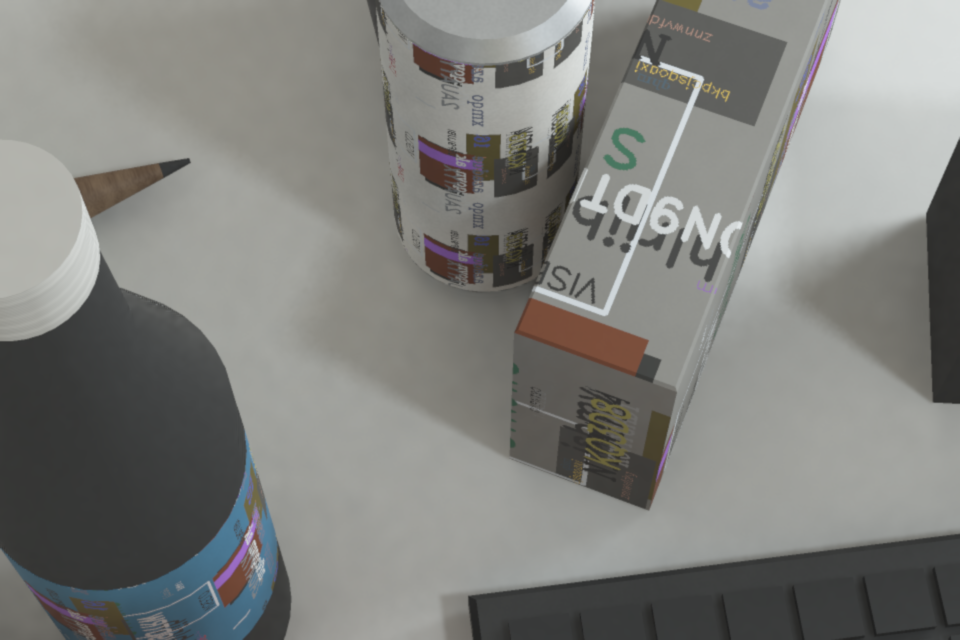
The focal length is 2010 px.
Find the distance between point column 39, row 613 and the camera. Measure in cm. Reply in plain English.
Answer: Point column 39, row 613 lies at roughly 54.6 centimeters from the camera.
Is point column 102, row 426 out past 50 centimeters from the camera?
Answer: No.
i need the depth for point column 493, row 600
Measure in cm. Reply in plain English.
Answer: Judging by eye, point column 493, row 600 is 53.3 centimeters from the camera.
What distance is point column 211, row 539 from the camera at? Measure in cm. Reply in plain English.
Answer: The estimated depth of point column 211, row 539 from the camera is 43.4 centimeters.
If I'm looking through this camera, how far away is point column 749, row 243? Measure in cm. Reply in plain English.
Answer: From the viewpoint of this photo, point column 749, row 243 is 57.7 centimeters away.
